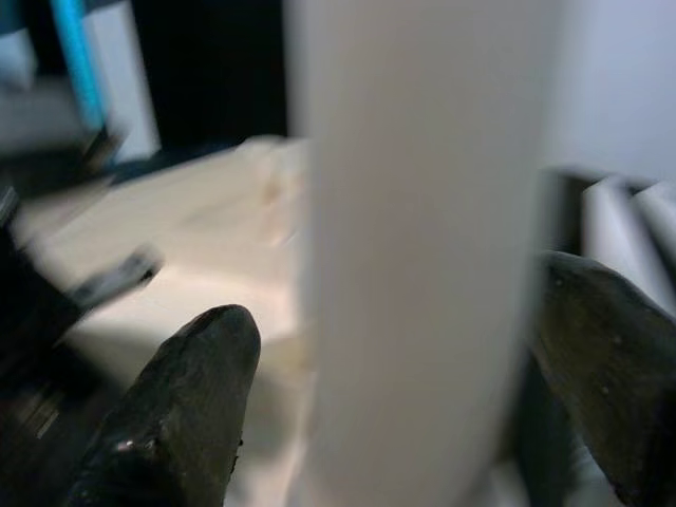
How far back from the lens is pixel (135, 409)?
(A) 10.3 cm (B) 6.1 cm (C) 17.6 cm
(B)
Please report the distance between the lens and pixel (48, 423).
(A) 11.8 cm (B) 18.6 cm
(A)
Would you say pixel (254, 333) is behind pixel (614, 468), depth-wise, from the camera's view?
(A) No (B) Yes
(B)
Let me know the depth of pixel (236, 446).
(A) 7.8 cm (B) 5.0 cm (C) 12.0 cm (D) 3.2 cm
(A)
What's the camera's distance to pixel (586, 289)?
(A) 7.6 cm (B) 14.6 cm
(A)
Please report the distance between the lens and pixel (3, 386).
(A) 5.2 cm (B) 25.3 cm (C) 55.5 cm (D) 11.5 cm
(D)
